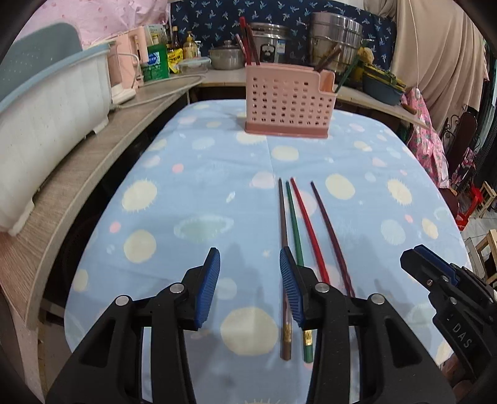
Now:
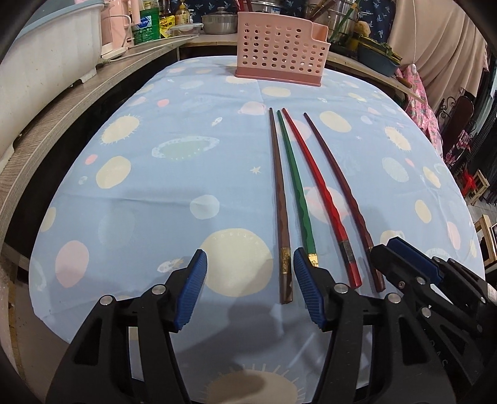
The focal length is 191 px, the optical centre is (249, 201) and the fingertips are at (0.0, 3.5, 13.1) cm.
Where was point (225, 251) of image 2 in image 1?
[239, 323]
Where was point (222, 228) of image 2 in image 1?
[239, 307]
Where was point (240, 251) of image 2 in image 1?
[252, 325]
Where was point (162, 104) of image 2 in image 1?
[177, 170]
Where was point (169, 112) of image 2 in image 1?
[185, 181]
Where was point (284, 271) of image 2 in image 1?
[286, 340]
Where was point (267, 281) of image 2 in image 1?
[272, 347]
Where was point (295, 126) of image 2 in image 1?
[302, 200]
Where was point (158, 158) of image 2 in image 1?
[180, 238]
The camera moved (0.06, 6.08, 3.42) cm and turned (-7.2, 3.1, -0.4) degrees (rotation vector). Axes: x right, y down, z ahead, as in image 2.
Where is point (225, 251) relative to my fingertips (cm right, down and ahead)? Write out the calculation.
Match in image 1: (239, 323)
Lens distortion: too large to triangulate
Depth by eye ≈ 13.3 cm
Right of the camera = (x - centre x) * depth / focal length = (225 - 249) * 13.3 / 191 = -1.7 cm
Down from the camera = (y - centre y) * depth / focal length = (251 - 201) * 13.3 / 191 = 3.5 cm
From the fingertips = (right, down, depth) - fingertips = (-1.7, 3.5, 13.3) - (0.0, 3.5, 13.1) = (-1.7, 0.0, 0.2) cm
Would closing now pinch that exact spot? yes
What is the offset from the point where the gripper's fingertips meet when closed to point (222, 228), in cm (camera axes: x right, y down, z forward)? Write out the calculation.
Match in image 1: (239, 307)
Lens distortion: too large to triangulate
Depth by eye ≈ 14.2 cm
Right of the camera = (x - centre x) * depth / focal length = (222 - 249) * 14.2 / 191 = -2.0 cm
Down from the camera = (y - centre y) * depth / focal length = (228 - 201) * 14.2 / 191 = 2.0 cm
From the fingertips = (right, down, depth) - fingertips = (-2.0, 2.0, 14.2) - (0.0, 3.5, 13.1) = (-2.0, -1.5, 1.1) cm
Would closing now pinch that exact spot? no
